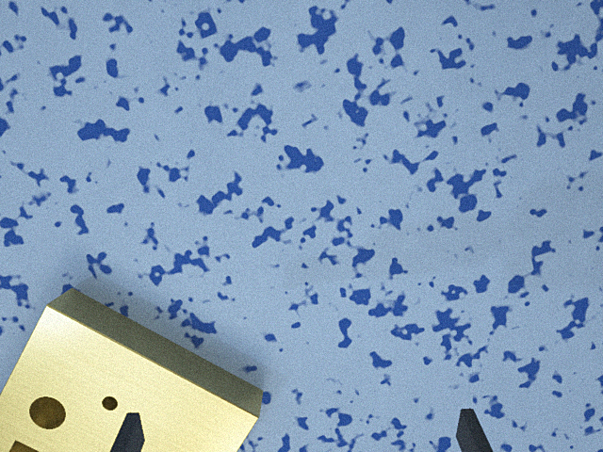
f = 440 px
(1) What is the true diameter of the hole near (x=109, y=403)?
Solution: 0.6 cm
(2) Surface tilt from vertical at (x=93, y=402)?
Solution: 90 degrees
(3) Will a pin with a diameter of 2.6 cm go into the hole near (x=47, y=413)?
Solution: No
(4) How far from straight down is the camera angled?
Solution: 11 degrees
